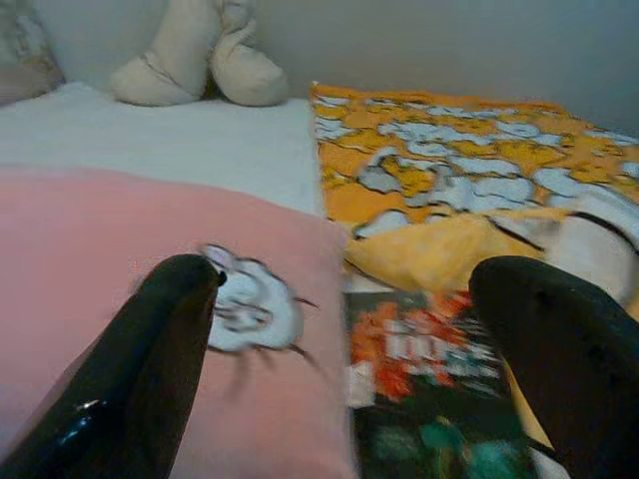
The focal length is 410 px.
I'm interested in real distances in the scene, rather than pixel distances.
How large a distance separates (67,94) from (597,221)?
1321 mm

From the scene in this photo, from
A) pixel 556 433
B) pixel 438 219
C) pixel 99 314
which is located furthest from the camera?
pixel 438 219

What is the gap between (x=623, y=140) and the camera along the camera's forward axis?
909 mm

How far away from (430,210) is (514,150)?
0.390 meters

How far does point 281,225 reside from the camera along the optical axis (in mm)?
285

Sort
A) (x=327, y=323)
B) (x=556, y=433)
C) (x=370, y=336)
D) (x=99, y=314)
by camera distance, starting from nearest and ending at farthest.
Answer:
1. (x=556, y=433)
2. (x=99, y=314)
3. (x=327, y=323)
4. (x=370, y=336)

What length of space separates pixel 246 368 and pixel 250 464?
0.038 meters

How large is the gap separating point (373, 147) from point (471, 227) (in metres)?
0.414

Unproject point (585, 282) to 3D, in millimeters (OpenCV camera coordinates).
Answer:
(50, 8, 77)

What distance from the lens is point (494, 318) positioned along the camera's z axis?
95mm

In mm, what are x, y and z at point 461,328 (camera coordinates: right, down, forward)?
(113, 72, 322)

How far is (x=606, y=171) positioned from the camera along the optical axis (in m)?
0.726

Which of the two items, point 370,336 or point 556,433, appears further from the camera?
point 370,336

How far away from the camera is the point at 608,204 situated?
0.309m

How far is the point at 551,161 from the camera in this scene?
2.520 feet

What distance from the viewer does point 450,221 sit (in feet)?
1.376

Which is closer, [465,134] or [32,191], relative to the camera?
[32,191]

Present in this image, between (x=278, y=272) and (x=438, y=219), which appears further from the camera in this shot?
(x=438, y=219)

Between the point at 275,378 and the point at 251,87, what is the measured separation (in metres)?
0.991

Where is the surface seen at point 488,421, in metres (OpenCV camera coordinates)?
(0.106, 0.115, 0.256)

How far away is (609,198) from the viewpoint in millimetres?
314

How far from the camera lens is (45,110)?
0.981m

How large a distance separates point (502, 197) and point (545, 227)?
0.773 feet
